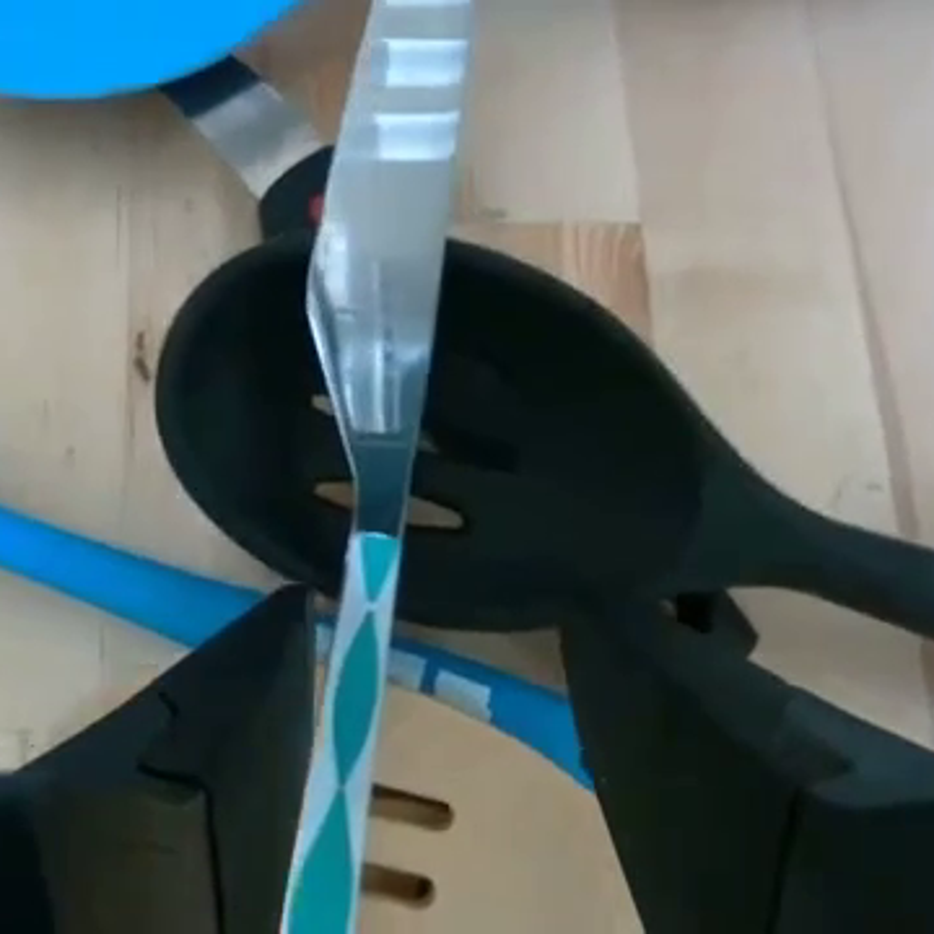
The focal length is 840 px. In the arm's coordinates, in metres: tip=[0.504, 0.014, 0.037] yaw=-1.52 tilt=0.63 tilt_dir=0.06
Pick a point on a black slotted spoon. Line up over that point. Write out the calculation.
Black slotted spoon: pixel (442, 481)
Spot straight below the gripper: (438, 639)
Error right in the image ≈ 0.000 m
Error up in the image ≈ 0.025 m
Image right, in the arm's axes = (cos(yaw), sin(yaw)) = (cos(-1.52), sin(-1.52)) = (0.051, -0.999)
Image up, in the arm's axes = (-sin(yaw), cos(yaw)) = (0.999, 0.051)
Move = error right * image right + error up * image up = 0.000 * (0.051, -0.999) + 0.025 * (0.999, 0.051) = (0.025, 0.001) m
Goal = tip + move = (0.504, 0.014) + (0.025, 0.001) = (0.529, 0.015) m
Distance to move = sqrt(0.025^2 + 0.001^2) = 0.025 m
Lined up before moving (within 0.02 m)? 0.025 >= 0.02, so no
